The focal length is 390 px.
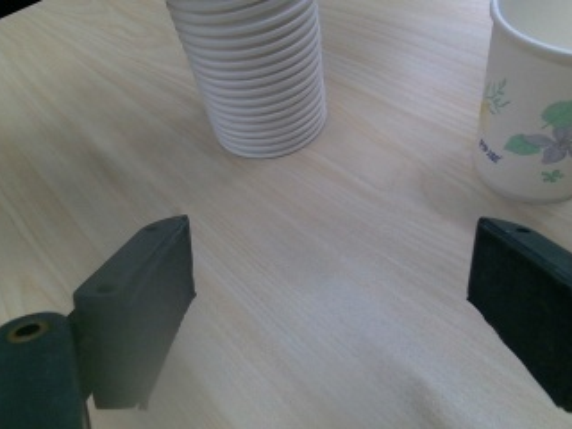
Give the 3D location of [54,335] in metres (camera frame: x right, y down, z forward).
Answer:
(-0.036, 0.019, 0.061)

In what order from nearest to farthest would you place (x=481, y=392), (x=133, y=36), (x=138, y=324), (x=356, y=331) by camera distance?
(x=138, y=324) → (x=481, y=392) → (x=356, y=331) → (x=133, y=36)

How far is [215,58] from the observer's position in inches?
7.09

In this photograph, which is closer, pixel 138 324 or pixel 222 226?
pixel 138 324

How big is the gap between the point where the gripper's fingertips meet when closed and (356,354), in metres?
0.064

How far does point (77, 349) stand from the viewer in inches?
2.48

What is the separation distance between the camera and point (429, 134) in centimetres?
21.9

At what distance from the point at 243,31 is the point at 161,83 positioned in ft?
0.500

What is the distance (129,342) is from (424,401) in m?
0.112

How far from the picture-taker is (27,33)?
404 millimetres

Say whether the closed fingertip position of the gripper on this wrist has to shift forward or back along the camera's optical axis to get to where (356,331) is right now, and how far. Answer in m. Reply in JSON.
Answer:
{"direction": "forward", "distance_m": 0.044}

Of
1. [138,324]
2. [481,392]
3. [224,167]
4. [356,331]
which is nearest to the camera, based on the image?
[138,324]

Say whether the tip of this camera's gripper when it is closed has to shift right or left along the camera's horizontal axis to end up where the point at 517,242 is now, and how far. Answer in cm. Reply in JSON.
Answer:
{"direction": "right", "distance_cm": 3.7}

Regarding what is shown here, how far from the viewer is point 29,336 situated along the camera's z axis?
0.061 m

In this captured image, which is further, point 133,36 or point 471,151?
point 133,36

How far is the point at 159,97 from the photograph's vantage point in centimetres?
28.8

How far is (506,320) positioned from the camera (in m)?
0.084

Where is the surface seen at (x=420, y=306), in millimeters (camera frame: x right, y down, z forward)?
(56, 38, 158)

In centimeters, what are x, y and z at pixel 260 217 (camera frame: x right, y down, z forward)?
(-1.3, 0.1, 20.1)

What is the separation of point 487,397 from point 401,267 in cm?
5.8

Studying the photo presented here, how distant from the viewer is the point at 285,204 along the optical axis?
20.4cm

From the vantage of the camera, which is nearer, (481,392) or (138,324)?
(138,324)

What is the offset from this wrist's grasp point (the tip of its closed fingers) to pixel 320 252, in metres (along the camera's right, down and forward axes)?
(0.005, 0.012, 0.070)

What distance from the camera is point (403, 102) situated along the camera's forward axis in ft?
0.785

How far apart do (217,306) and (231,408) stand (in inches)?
1.70

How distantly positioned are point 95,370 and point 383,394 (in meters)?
0.107
